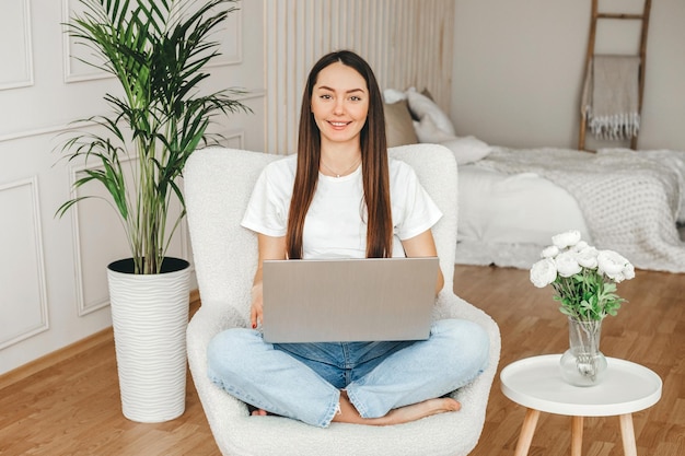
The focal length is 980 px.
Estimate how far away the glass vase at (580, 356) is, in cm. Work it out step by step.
Edges: (583, 321), (583, 386)
Real size ≈ 13.7 cm
Size in the image = 386 − 321 = 65 px
Depth = focal length × real size / size in the image = 980 × 13.7 / 65 = 206.6 cm
